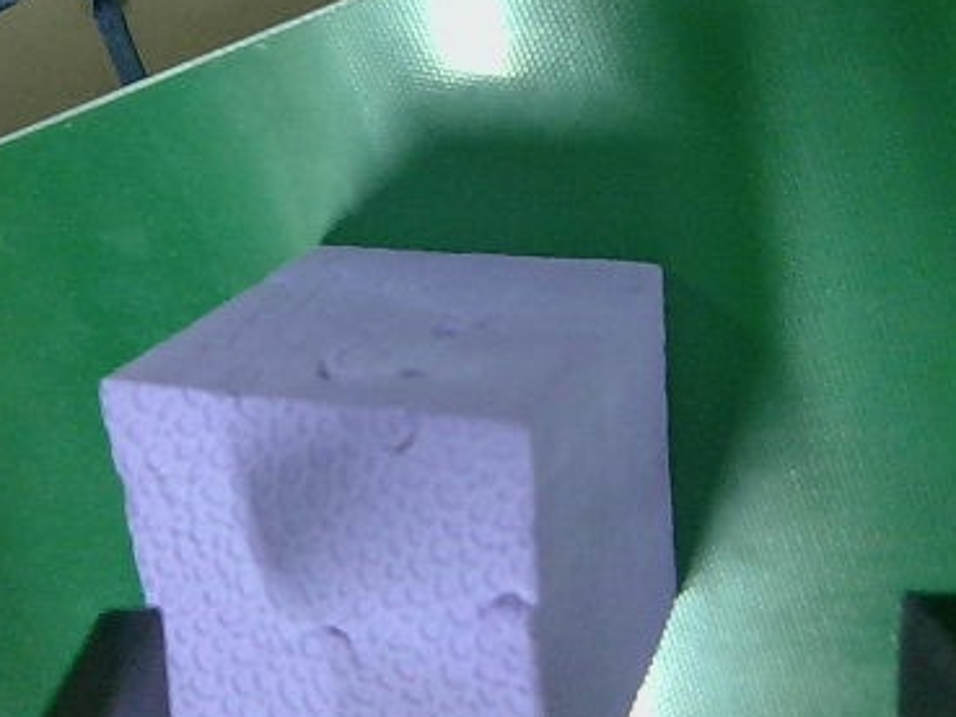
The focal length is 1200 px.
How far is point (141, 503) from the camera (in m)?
0.169
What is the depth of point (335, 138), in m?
0.197
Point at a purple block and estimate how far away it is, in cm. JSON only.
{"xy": [405, 547], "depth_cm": 15.0}
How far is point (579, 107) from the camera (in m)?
0.179
